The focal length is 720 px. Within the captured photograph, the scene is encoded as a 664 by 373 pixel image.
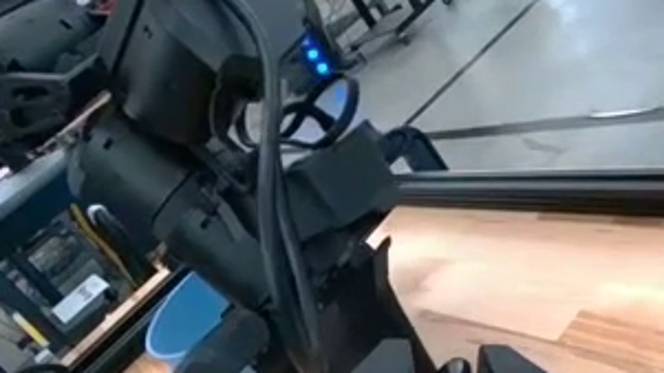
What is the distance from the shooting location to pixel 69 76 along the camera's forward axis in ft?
1.073

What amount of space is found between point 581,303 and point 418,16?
15.664 feet

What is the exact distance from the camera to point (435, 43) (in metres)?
4.438

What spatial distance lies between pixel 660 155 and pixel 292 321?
205.0cm

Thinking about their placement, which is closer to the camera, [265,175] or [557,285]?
[265,175]

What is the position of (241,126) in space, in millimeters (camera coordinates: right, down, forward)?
(-42, -27, 343)

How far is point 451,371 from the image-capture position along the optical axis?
34.7 centimetres

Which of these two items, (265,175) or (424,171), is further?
(424,171)

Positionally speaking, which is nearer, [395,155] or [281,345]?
[281,345]

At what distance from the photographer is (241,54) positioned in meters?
0.296

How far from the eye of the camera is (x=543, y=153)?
2535mm

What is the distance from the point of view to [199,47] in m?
0.297

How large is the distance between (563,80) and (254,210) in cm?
281.5

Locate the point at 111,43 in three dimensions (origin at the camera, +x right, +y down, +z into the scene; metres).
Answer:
(-0.096, -0.062, 0.330)

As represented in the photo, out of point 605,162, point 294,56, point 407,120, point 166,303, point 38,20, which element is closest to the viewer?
point 294,56

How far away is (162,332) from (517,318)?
24.3cm

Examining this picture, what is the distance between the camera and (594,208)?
41.9cm

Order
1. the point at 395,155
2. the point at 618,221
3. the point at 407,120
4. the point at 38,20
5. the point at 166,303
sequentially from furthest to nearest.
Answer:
the point at 407,120 > the point at 395,155 > the point at 166,303 > the point at 618,221 > the point at 38,20

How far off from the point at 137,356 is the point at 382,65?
4195mm

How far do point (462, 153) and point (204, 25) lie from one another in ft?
8.888

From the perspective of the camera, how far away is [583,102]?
8.780ft

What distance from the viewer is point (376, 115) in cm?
392.4

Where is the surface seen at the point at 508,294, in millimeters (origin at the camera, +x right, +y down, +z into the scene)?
(102, 62, 406)
